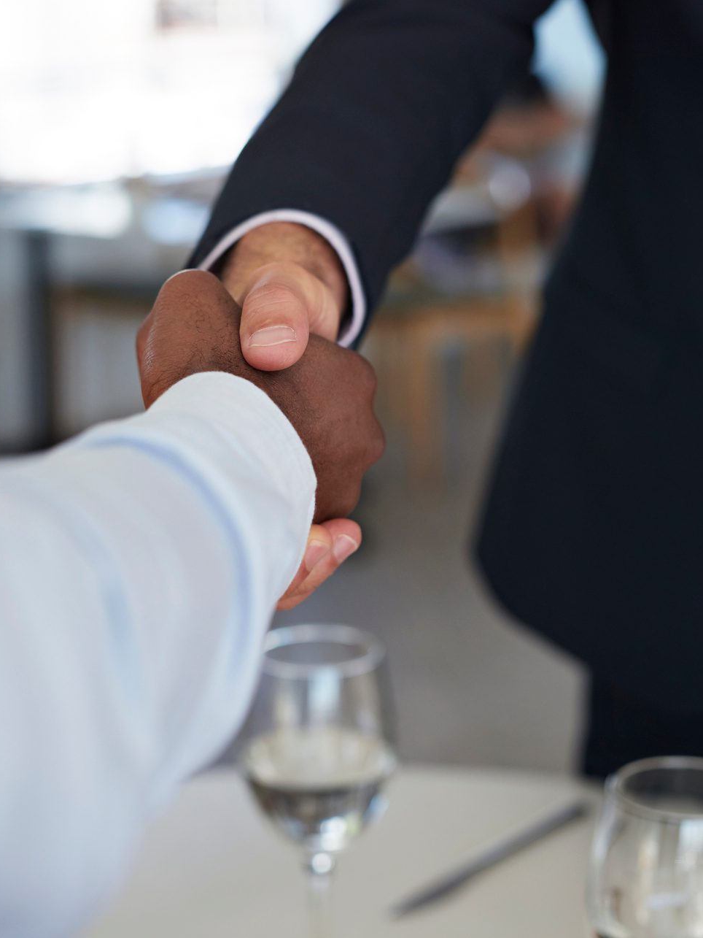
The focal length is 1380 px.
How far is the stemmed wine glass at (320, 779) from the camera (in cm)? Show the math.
Endpoints: (320, 625), (320, 936)
Actual size ~ 17.0 cm
Size in the image = 936 - 625 = 311 px
Distance from the camera = focal length * actual size / size in the image = 1380 * 17.0 / 311 = 75.4 cm
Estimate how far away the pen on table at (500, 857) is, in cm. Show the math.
Endpoints: (392, 917), (591, 803)
Actual size ~ 13.9 cm
Size in the image = sqrt((591 - 392)**2 + (917 - 803)**2) = 229 px
Distance from the camera = focal length * actual size / size in the image = 1380 * 13.9 / 229 = 83.8 cm
